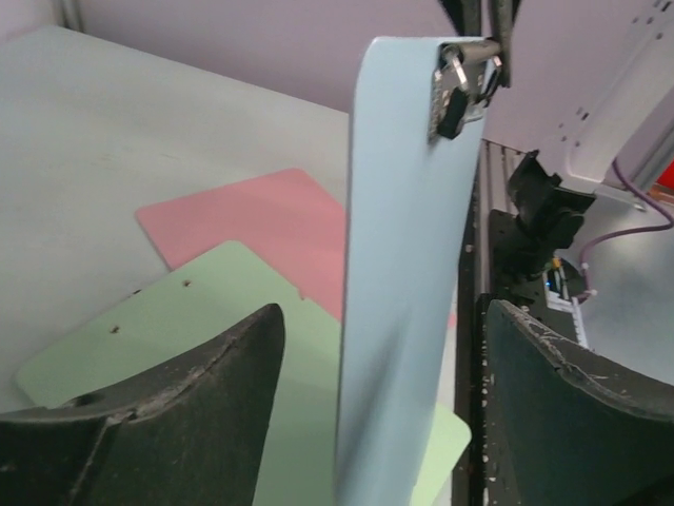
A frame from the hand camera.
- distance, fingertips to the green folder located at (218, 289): 33.2 cm.
